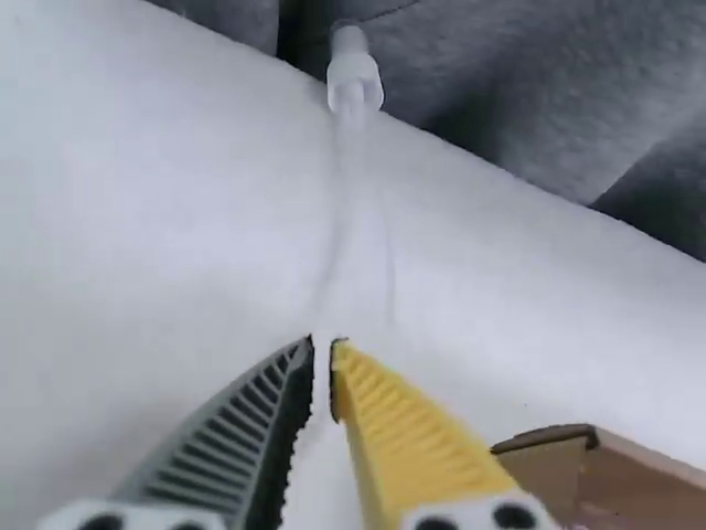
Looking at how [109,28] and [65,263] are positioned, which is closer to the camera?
[65,263]

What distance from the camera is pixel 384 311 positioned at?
0.190 meters

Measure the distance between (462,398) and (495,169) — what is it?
0.116 metres

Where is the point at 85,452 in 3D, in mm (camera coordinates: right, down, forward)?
(-77, 53, 144)

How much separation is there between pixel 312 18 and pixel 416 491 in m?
0.222

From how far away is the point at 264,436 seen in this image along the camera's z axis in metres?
0.096

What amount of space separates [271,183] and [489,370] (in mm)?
113

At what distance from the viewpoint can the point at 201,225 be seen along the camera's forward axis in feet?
0.603

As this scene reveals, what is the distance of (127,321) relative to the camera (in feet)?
0.532

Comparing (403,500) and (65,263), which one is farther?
(65,263)

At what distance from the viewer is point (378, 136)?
22.8 centimetres

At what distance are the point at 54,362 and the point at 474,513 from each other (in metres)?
0.132

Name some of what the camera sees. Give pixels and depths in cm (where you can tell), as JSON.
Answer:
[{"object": "white table", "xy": [134, 221], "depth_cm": 17.7}, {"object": "cardboard box", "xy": [585, 457]}]

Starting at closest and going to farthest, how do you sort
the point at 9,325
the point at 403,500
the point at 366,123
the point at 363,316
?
the point at 403,500 → the point at 9,325 → the point at 363,316 → the point at 366,123

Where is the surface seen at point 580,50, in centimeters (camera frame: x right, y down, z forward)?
(8.5, -8.1, 18.8)

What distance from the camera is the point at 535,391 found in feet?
0.640

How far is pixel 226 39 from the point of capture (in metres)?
0.227

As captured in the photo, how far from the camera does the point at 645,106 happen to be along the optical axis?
191 millimetres
